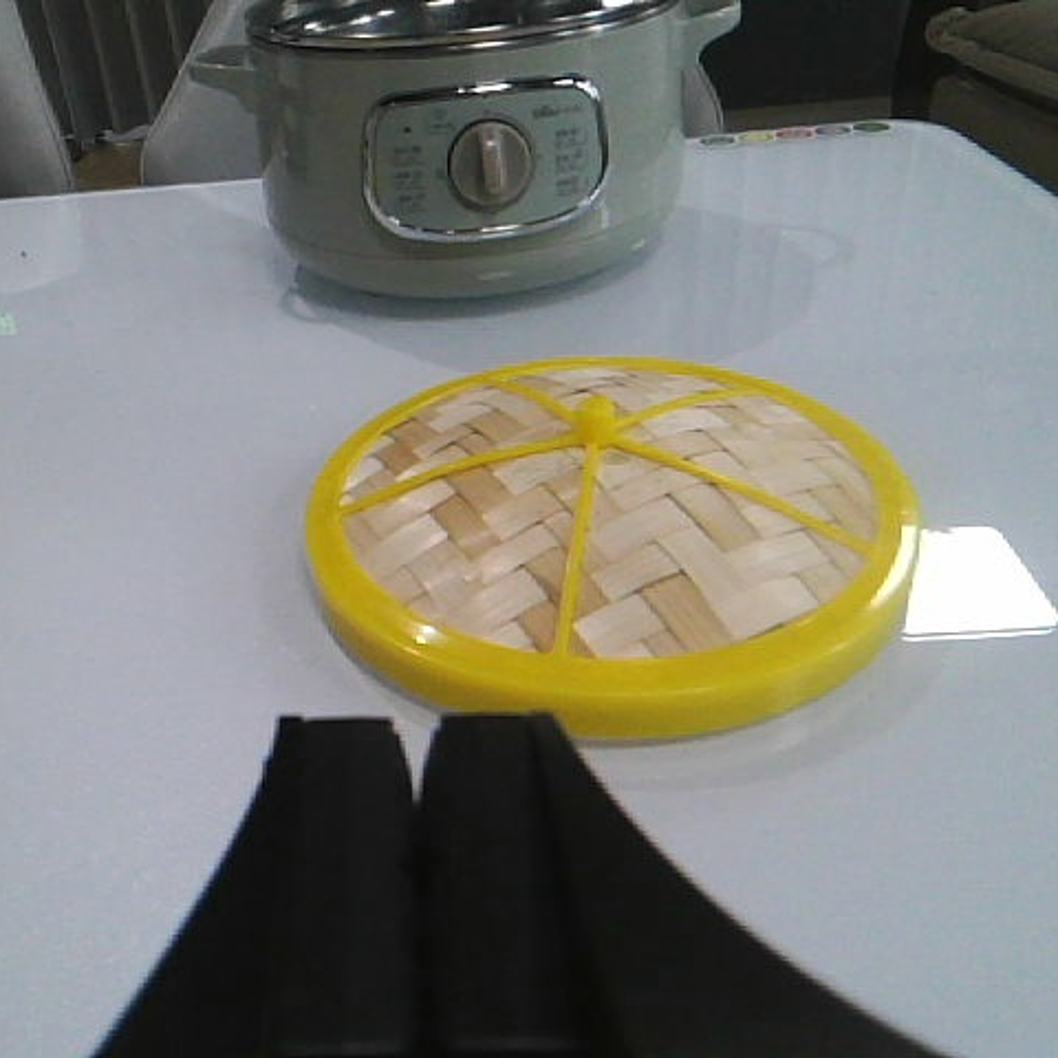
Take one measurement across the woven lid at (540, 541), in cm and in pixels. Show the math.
Actual size ≈ 20.7 cm
Opposite edges: (307, 520), (913, 575)
Size in the image = √((913 − 307)² + (575 − 520)²) = 608 px
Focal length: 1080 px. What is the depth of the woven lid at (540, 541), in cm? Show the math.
Depth = focal length × actual size / size in the image = 1080 × 20.7 / 608 = 36.8 cm
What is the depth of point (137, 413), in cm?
53.1
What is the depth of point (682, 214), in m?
0.698
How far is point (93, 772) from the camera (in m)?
0.333
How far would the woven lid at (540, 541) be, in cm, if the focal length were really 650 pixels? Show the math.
Depth = focal length × actual size / size in the image = 650 × 20.7 / 608 = 22.1 cm
